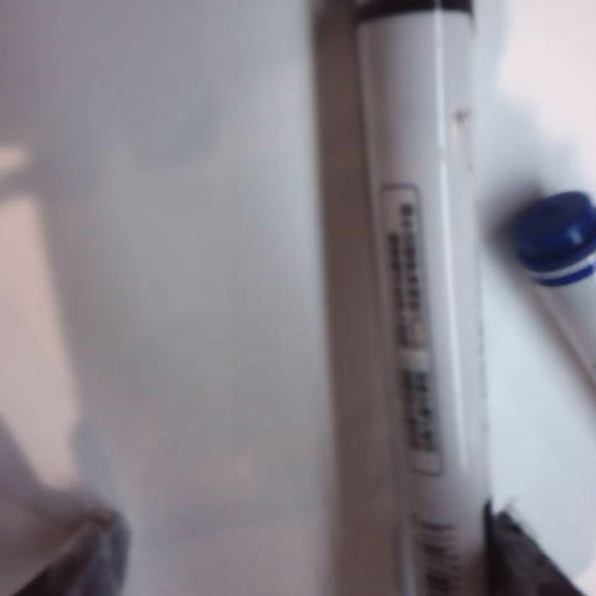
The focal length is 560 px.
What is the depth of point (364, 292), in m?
0.092
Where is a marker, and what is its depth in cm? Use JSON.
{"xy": [415, 42], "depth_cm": 6.8}
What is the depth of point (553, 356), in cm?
10.6
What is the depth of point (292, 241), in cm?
8.7
